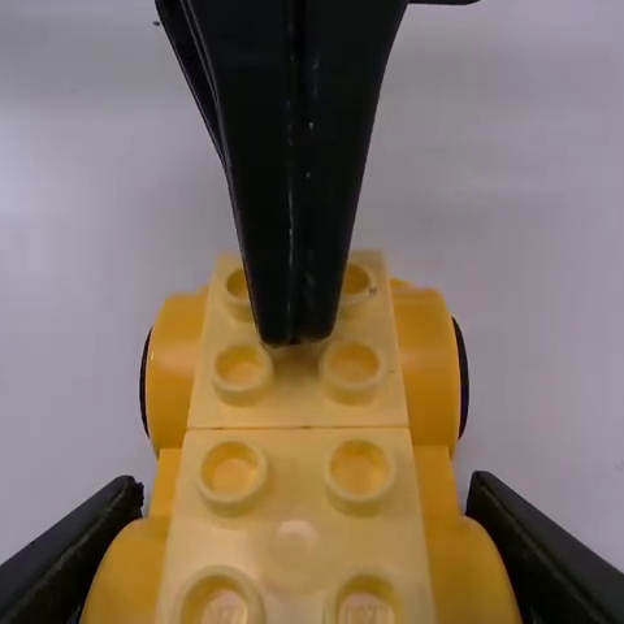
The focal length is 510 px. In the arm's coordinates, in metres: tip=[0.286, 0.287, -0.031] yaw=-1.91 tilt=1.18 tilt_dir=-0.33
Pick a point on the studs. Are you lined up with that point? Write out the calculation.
Studs: pixel (352, 371)
Spot straight below the gripper: (305, 504)
Error right in the image ≈ 0.007 m
Error up in the image ≈ 0.009 m
Image right, in the arm's axes = (cos(yaw), sin(yaw)) = (cos(-1.91), sin(-1.91)) = (-0.333, -0.943)
Image up, in the arm's axes = (-sin(yaw), cos(yaw)) = (0.943, -0.333)
Move = error right × image right + error up × image up = 0.007 × (-0.333, -0.943) + 0.009 × (0.943, -0.333) = (0.006, -0.010) m
Target = tip + move = (0.286, 0.287) + (0.006, -0.010) = (0.292, 0.277) m
Distance to move = √(0.006² + (-0.010)²) = 0.012 m
Lined up (within 0.02 m)? 0.012 < 0.02, so yes
